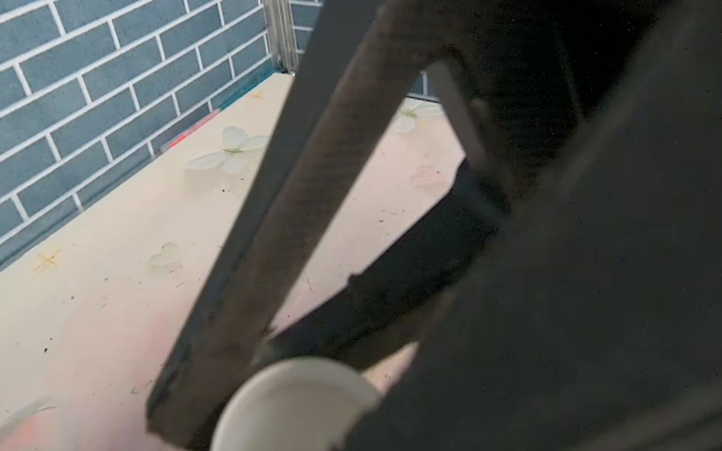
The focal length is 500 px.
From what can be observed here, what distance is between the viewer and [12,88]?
1.583 feet

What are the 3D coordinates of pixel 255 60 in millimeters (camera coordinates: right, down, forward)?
(-182, -258, 804)

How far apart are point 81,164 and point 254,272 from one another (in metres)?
0.622

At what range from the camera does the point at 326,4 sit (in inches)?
2.53

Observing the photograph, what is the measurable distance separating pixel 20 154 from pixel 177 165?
0.590ft

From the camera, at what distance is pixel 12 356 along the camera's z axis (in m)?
0.421

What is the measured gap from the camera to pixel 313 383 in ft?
0.224

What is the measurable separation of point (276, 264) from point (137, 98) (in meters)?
0.650

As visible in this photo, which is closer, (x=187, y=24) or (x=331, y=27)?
(x=331, y=27)

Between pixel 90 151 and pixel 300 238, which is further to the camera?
pixel 90 151

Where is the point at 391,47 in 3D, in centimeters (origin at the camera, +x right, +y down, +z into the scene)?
(0.3, -2.0, 6.0)

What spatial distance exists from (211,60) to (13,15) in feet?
0.951

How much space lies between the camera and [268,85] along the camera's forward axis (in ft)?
2.519

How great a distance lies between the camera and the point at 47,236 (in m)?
0.562

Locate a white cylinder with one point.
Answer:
[280,437]

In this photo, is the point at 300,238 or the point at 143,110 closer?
the point at 300,238

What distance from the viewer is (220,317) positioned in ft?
0.219

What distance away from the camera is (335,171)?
0.214 feet
